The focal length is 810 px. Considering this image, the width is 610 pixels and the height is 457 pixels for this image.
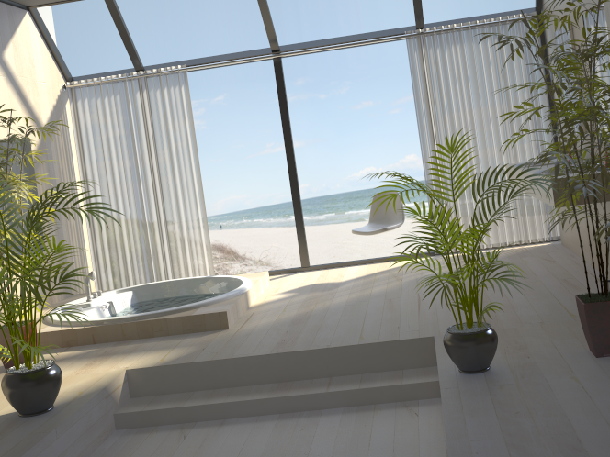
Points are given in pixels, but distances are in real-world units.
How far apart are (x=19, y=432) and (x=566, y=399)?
2526 mm

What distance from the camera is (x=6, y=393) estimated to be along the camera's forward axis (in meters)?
4.22

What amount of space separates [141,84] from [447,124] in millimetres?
2905

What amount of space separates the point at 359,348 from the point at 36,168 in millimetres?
3706

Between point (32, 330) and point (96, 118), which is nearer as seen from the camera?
point (32, 330)

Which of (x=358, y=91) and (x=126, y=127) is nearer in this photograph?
(x=126, y=127)

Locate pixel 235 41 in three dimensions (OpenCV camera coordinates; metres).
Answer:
(-1.52, -4.09, 17.54)

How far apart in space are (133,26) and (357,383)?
13.9 meters

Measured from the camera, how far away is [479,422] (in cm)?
327

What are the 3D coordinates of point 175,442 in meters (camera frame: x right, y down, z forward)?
(-0.67, 1.11, 4.36)

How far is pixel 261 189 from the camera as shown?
17.9 meters

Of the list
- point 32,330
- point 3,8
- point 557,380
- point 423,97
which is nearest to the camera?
point 557,380

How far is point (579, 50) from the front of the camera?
11.4ft

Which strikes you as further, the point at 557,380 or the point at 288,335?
the point at 288,335

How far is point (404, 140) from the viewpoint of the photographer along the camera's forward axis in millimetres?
17684

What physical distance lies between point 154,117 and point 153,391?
3.48m

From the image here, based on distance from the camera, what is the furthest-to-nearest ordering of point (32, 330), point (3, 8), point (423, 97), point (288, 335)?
point (423, 97) > point (3, 8) > point (288, 335) > point (32, 330)

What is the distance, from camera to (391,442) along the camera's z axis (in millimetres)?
3923

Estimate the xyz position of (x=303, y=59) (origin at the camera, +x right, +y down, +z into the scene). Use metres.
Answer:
(-0.03, -3.74, 17.69)

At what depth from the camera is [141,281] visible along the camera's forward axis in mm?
7893

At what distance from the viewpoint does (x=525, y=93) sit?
7.27 m

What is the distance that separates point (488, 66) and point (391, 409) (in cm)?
395

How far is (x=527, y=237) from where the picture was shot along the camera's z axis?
24.2 feet
